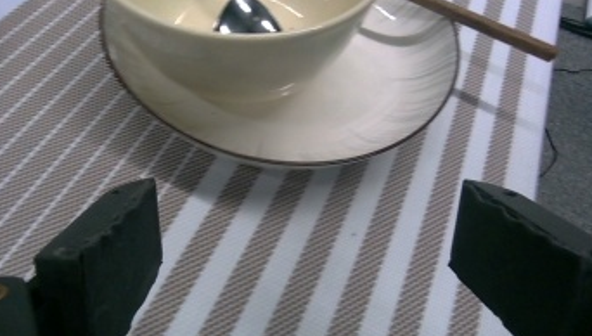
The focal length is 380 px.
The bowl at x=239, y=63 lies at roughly 5 in from the camera.
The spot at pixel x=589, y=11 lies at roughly 55 in from the camera.
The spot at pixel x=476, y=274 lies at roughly 4 in from the camera.
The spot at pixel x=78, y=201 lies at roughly 6 in from the camera.
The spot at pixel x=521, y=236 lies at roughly 3 in from the camera.
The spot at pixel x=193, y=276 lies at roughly 6 in from the camera.
